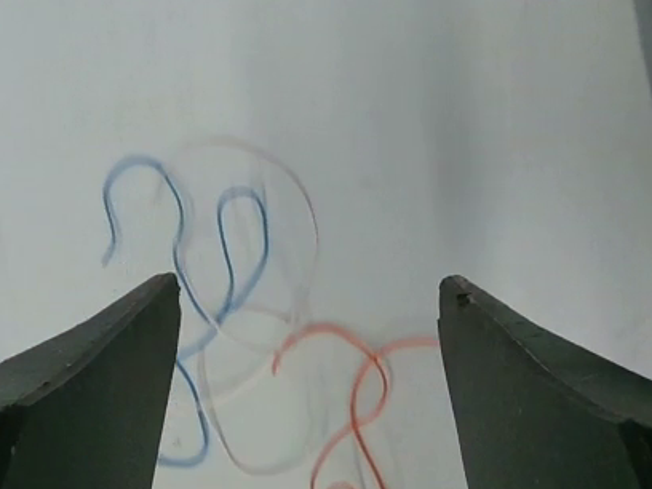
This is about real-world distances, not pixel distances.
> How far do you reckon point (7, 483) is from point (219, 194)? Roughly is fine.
In the real scene, point (7, 483) and point (219, 194) are separated by 324 millimetres, point to point.
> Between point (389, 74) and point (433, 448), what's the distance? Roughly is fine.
The estimated distance from point (433, 448) to point (389, 74) is 205 millimetres.
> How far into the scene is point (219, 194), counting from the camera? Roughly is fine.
The range from the camera to point (219, 194) is 384 millimetres.
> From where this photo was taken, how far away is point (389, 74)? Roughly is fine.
The camera depth at point (389, 74) is 343 millimetres.
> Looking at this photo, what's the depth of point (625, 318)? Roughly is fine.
Relative to the camera, point (625, 318) sits at a depth of 306 millimetres.
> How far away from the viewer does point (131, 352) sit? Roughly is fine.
Along the camera's viewing axis, point (131, 352) is 110 millimetres out.
